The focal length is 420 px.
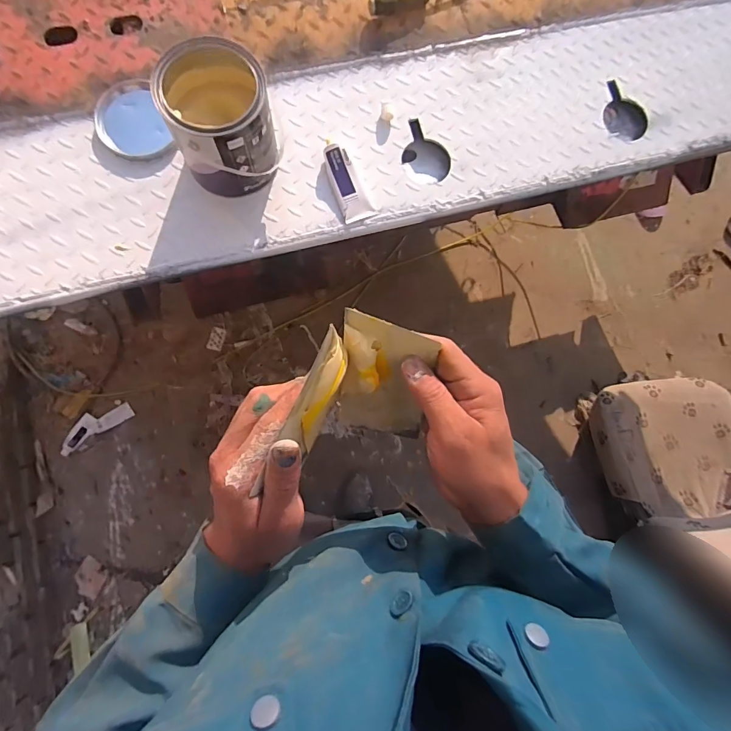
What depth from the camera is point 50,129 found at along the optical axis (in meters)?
0.700

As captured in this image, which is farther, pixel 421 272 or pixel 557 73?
pixel 421 272

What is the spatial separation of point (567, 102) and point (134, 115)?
770mm

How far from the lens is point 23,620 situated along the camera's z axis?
1.263 meters

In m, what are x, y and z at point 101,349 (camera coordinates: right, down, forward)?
(-0.979, -0.057, 1.561)

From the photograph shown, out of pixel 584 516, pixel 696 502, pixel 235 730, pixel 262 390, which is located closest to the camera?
pixel 235 730

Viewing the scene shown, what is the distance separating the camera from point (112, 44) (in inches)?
28.69

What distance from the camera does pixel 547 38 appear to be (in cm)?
81.1

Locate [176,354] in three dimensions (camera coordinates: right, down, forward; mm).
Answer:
(-694, -39, 1544)

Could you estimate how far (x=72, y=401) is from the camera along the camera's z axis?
1.515m

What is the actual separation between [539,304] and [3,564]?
6.511ft

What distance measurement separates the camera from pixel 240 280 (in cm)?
117.5

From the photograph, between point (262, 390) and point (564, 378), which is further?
point (564, 378)

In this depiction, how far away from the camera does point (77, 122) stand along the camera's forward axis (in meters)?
0.703

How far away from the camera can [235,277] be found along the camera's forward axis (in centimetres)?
116.9

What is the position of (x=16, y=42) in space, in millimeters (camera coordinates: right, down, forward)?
(-594, -550, 716)

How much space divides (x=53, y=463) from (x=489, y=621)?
1.662 m

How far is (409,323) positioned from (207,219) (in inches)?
39.90

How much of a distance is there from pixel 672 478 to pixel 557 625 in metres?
1.365

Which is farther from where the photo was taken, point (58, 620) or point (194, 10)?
point (58, 620)

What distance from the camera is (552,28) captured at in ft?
2.679

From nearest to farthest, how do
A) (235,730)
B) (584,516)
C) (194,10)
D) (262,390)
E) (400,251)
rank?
(235,730) → (262,390) → (194,10) → (584,516) → (400,251)

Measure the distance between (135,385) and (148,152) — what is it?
1.015 meters
